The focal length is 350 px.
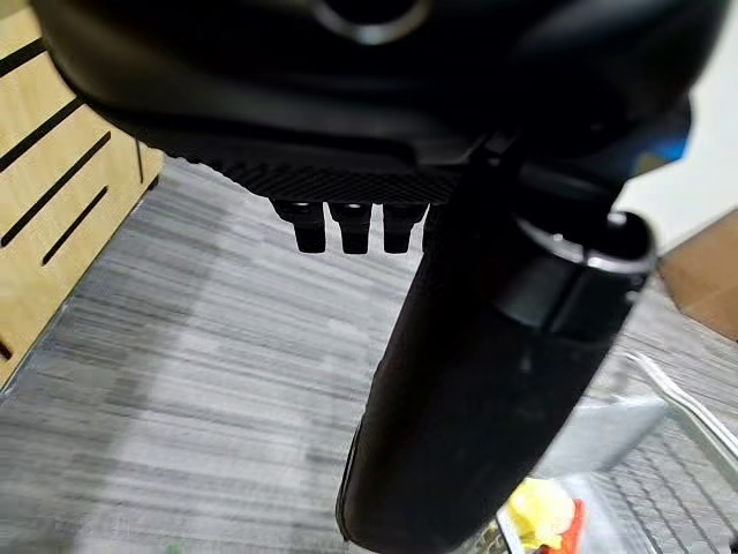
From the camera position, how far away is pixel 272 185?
79 millimetres

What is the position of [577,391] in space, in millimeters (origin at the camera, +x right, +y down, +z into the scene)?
(33, 17, 61)

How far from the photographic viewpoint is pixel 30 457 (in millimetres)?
531

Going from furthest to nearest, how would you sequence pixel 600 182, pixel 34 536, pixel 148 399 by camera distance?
pixel 148 399 > pixel 34 536 > pixel 600 182

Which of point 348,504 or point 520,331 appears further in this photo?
point 348,504

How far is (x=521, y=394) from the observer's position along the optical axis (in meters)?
0.061

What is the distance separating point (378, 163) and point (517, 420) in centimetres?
5.2

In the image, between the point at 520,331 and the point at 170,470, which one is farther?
the point at 170,470

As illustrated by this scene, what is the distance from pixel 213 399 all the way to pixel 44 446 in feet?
0.823

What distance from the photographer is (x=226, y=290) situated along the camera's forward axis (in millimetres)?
837

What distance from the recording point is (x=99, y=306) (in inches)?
27.48

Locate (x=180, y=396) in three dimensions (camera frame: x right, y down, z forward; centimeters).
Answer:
(-39.9, 20.2, 67.1)

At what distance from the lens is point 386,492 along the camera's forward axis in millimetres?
89

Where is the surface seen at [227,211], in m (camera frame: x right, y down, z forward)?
(-0.445, -0.219, 0.968)

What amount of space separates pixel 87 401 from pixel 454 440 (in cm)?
77.5

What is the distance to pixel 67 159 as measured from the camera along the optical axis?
1.674ft

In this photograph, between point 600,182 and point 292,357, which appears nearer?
point 600,182

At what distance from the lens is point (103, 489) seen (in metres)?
0.549

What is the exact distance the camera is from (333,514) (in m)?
0.672

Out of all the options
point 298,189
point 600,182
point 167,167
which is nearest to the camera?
point 600,182

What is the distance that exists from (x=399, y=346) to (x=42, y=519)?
0.740 metres

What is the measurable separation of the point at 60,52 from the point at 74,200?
697 millimetres

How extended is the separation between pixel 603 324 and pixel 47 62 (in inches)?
25.15
